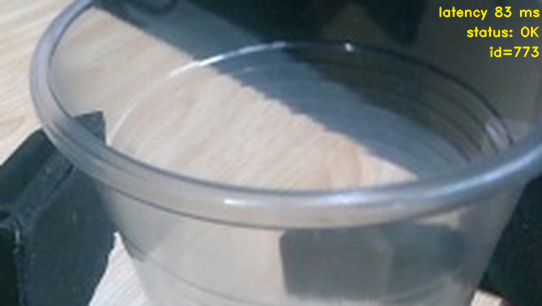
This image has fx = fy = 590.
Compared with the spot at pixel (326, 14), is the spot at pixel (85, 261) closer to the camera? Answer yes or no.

Yes.

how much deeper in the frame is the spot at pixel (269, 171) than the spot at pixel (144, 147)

2.5 cm.

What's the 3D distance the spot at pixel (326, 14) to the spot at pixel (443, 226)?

6.2 cm.

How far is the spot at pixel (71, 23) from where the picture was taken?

8.4 cm.

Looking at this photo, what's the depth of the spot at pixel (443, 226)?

6.6 cm.

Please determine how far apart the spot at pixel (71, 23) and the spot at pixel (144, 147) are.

2.8 cm.

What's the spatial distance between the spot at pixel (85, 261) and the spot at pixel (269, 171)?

5.0 cm.

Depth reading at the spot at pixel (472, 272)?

7.9 cm.

